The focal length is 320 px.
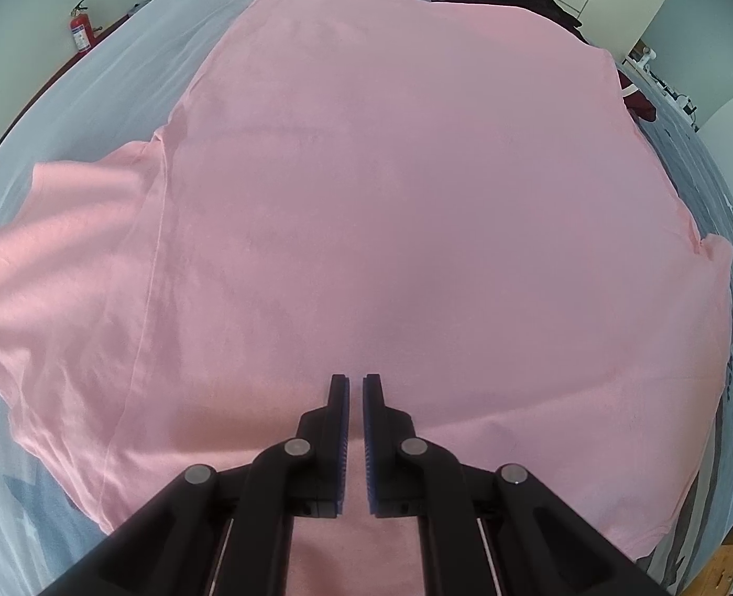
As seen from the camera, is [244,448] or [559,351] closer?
[244,448]

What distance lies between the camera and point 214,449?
0.123 metres

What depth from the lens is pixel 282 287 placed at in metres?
0.152

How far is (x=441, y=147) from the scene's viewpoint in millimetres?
209

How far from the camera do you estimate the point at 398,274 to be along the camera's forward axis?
0.166m

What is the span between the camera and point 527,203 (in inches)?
8.19

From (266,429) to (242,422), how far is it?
0.011 metres

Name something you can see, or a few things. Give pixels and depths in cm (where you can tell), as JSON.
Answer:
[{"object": "red fire extinguisher", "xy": [80, 27]}, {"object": "pink T-shirt", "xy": [391, 206], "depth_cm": 18.0}]

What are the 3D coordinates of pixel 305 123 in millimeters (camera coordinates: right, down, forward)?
(-41, -116, 192)

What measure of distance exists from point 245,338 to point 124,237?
0.324 feet

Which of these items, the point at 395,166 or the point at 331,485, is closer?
the point at 331,485

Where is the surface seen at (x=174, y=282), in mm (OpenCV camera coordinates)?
(-96, -8, 143)

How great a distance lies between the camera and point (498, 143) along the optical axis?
0.227m

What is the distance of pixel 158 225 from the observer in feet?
0.495

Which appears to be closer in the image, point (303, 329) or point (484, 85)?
point (303, 329)

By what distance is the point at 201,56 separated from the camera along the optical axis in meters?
0.220

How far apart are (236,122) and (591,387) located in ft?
0.952

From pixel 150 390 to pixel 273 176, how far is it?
0.436 ft
